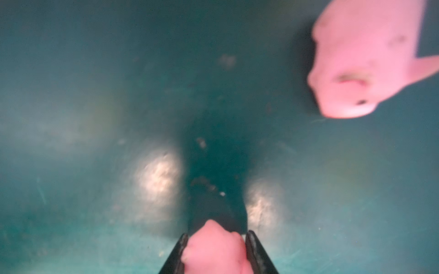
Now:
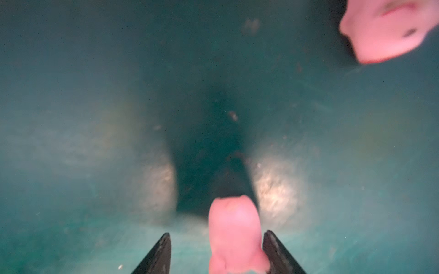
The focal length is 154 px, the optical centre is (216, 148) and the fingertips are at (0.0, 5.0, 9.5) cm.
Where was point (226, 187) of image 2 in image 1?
[188, 210]
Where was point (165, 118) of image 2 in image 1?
[131, 134]
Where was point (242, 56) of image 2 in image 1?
[215, 88]
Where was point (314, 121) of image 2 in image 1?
[279, 160]
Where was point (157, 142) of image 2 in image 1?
[120, 157]
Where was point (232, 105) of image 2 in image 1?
[201, 132]
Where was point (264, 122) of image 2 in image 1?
[232, 153]
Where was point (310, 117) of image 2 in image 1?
[275, 155]
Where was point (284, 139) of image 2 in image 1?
[250, 172]
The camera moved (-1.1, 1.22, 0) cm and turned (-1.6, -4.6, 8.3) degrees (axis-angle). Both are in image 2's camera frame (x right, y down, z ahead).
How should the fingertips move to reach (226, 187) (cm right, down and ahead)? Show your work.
In image 1: (188, 210)
Lens distortion: small
Corrected for the turn = (188, 210) rotated by (1.6, 4.6, -8.3) degrees = (210, 207)
Disparity in y = 207 - 187 = 20 px
Pixels from centre = 207 - 148 = 59 px
Depth = (focal length * move down - pixels from centre * move ahead) / disparity = (154 * 1.22 - 59 * 0) / 20 = (187.88 - 0) / 20 = 187.88 / 20 = 9.4 cm
Right of the camera ≈ 0.6 cm
Down from the camera ≈ 2.2 cm
Offset = (right, down, depth) - fingertips = (0.6, 2.2, 9.4) - (0.0, 5.0, 9.5) = (0.6, -2.8, -0.1) cm
Between the fingers? no
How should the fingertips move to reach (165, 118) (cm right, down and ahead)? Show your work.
In image 1: (131, 134)
Lens distortion: small
Corrected for the turn = (131, 134) rotated by (1.6, 4.6, -8.3) degrees = (145, 141)
Disparity in y = 141 - 118 = 23 px
Pixels from centre = 141 - 148 = -7 px
Depth = (focal length * move down - pixels from centre * move ahead) / disparity = (154 * 1.22 - (-7) * 0) / 23 = (187.88 - 0) / 23 = 187.88 / 23 = 8.2 cm
Right of the camera = (x - centre x) * depth / focal length = (165 - 216) * 8.2 / 154 = -2.7 cm
Down from the camera = (y - centre y) * depth / focal length = (118 - 148) * 8.2 / 154 = -1.6 cm
Offset = (right, down, depth) - fingertips = (-2.7, -1.6, 8.2) - (0.0, 5.0, 9.5) = (-2.7, -6.6, -1.3) cm
Between the fingers? no
